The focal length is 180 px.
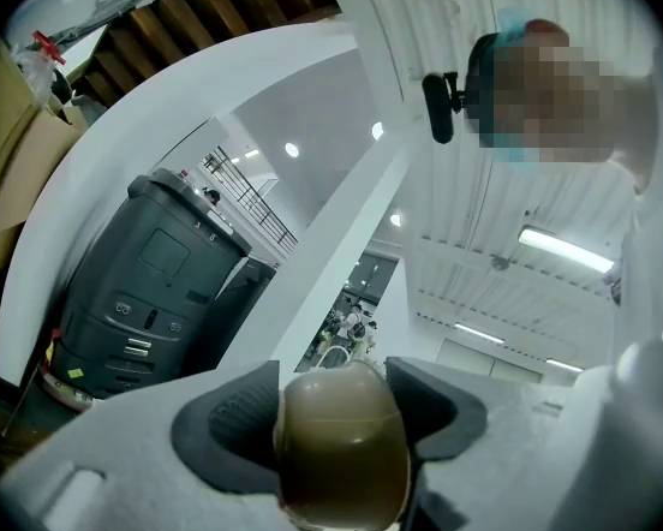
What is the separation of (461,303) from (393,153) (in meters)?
3.424

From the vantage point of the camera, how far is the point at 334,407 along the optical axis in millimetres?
65

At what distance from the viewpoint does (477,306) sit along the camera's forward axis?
9.498ft

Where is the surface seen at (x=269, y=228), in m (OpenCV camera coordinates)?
(-1.959, -1.172, 5.577)

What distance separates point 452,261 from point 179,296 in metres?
2.940

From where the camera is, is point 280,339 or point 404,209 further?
point 404,209

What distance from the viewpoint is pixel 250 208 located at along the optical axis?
4.879 meters

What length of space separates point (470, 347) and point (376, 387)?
6.139m

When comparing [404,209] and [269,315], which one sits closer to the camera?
[269,315]

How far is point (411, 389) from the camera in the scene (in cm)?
6.4

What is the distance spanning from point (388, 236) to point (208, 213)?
608.6cm

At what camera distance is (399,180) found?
3.685 ft

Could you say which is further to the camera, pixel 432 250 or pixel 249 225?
pixel 249 225

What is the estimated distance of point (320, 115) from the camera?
10.958ft

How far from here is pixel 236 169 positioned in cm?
443.9

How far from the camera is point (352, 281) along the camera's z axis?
7.082 meters

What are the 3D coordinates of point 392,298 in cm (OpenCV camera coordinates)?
(199.6, 108.1, 572.7)
